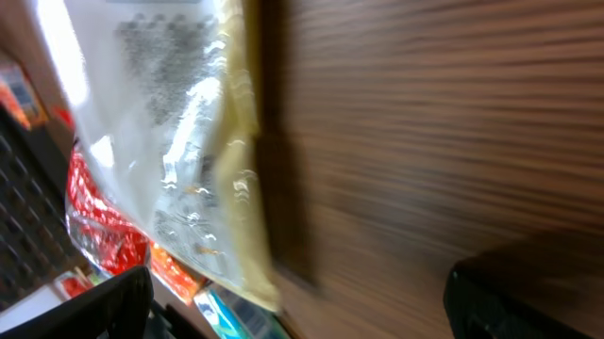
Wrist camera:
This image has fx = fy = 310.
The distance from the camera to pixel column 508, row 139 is 0.067 m.
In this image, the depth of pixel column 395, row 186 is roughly 0.093 m.
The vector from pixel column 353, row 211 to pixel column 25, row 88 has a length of 0.408 m.
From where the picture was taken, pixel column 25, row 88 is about 0.337 m away.
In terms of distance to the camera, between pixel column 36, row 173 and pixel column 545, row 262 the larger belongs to pixel column 36, row 173.
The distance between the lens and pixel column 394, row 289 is 0.117 m.
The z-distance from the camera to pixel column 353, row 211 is 0.110 m.
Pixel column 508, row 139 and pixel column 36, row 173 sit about 0.563 m from each other.
